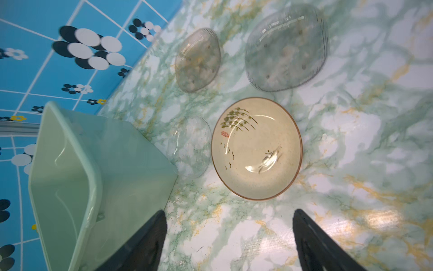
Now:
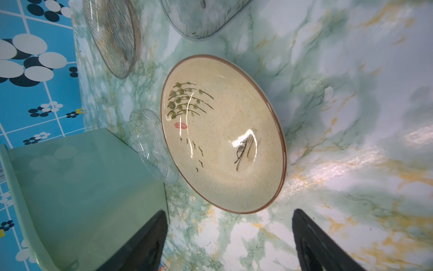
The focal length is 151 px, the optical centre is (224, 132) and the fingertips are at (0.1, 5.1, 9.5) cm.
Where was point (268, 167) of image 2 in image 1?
[284, 171]
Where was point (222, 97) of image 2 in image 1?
[263, 124]
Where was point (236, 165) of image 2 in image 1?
[259, 169]
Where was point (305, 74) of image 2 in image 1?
[314, 124]
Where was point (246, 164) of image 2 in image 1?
[267, 169]
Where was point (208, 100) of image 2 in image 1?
[253, 123]
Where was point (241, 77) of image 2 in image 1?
[287, 116]
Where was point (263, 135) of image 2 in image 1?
[285, 151]
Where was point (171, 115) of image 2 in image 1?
[222, 125]
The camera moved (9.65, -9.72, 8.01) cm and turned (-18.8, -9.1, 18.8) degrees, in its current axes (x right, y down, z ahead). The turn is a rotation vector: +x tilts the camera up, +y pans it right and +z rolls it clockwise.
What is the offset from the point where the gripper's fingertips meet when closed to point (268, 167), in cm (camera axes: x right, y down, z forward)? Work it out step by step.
Same point in image 1: (284, 171)
Lens distortion: small
Corrected for the turn = (284, 171) rotated by (18.8, 9.1, -18.8) degrees = (315, 95)
Shift in y = 95 − 167 = -72 px
Pixels from centre = 95 − 132 = -37 px
Depth = (focal length × move down − pixels from centre × move ahead) / shift = (151 × (-9.72) − (-37) × 8.01) / (-72) = (-1467.72 − (-296.37)) / (-72) = -1171.35 / (-72) = 16.3 cm
Right of the camera ≈ 4.7 cm
Down from the camera ≈ 3.5 cm
From the fingertips = (right, down, depth) − fingertips = (4.7, 3.5, 16.3) − (0.1, 5.1, 9.5) = (4.6, -1.6, 6.8) cm
Is that point where the fingertips would close? no
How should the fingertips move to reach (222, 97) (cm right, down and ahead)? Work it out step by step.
Same point in image 1: (263, 124)
Lens distortion: small
Corrected for the turn = (263, 124) rotated by (18.8, 9.1, -18.8) degrees = (280, 51)
Shift in x = 280 − 222 = 58 px
Pixels from centre = 280 − 224 = 56 px
Depth = (focal length × move right − pixels from centre × move ahead) / shift = (151 × 9.65 − 56 × 8.01) / 58 = (1457.15 − 448.56) / 58 = 1008.59 / 58 = 17.4 cm
Right of the camera ≈ -0.3 cm
Down from the camera ≈ -3.8 cm
From the fingertips = (right, down, depth) − fingertips = (-0.3, -3.8, 17.4) − (0.1, 5.1, 9.5) = (-0.4, -8.9, 7.9) cm
Is that point where the fingertips would close? no
